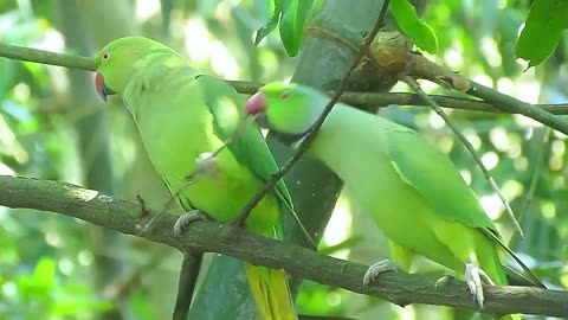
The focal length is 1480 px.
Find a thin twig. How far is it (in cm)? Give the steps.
Pixel: (466, 146)
Edge pixels: (410, 76), (523, 237)
Size in the image = √((523 − 410)² + (237 − 76)²) = 197 px
Physical size ≈ 15.0 cm
Depth = focal length × physical size ÷ size in the image = 1480 × 15.0 ÷ 197 = 112.7 cm
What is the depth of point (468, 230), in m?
1.120
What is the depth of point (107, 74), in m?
1.210
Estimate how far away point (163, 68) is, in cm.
117.3
